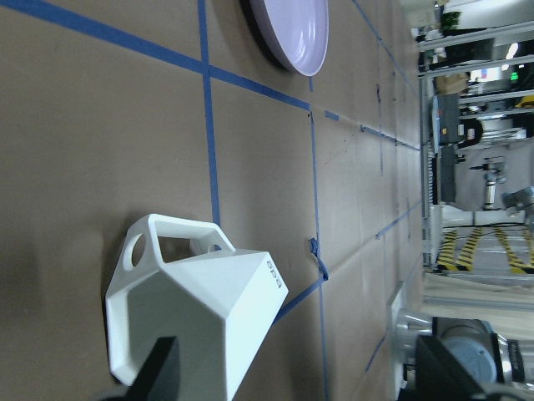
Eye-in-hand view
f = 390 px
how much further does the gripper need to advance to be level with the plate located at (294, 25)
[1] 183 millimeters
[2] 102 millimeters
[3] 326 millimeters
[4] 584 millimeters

3

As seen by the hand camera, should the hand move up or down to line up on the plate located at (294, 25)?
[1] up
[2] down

1

